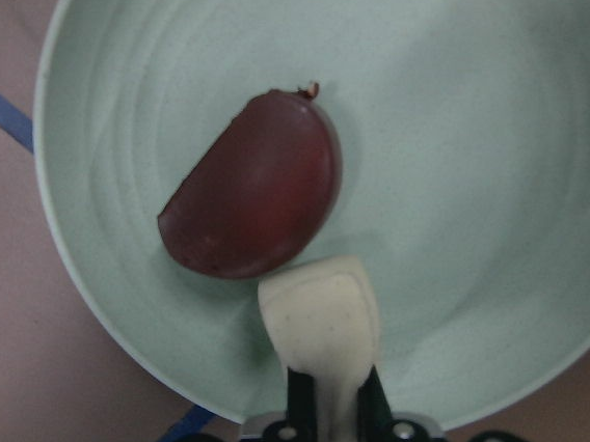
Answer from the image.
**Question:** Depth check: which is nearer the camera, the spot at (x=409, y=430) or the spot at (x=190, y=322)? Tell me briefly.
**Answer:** Looks like the spot at (x=409, y=430).

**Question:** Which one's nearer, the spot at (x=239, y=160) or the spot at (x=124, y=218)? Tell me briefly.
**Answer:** Closer: the spot at (x=239, y=160)

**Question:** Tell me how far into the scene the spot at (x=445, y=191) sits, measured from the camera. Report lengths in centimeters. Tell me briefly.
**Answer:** 17.0 cm or so.

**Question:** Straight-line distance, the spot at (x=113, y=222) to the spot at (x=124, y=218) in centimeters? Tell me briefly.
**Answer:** approx 0.4 cm

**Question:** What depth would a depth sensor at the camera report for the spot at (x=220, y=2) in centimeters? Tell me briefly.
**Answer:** Roughly 15.3 cm from the viewpoint.

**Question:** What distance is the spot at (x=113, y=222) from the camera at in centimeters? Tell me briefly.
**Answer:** About 17.1 cm from the camera.

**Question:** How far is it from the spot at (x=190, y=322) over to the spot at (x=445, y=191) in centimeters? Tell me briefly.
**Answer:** Looks like 10.6 cm.

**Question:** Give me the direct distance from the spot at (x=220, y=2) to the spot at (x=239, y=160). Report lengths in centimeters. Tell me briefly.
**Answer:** ~5.8 cm

